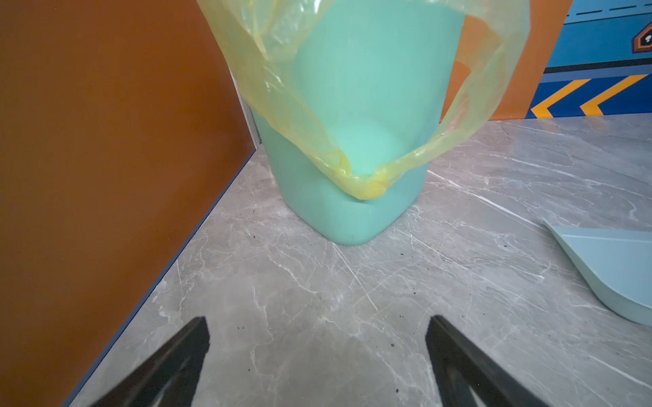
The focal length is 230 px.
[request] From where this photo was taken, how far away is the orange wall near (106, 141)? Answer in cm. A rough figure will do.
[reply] 26 centimeters
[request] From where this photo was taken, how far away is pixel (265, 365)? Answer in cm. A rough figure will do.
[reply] 21 centimeters
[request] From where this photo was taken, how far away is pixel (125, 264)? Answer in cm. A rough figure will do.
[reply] 28 centimeters
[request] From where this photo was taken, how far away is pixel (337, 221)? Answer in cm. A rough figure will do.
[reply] 26 centimeters
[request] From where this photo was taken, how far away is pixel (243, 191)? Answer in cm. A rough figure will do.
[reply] 42 centimeters
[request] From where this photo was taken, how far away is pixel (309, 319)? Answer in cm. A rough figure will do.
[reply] 23 centimeters
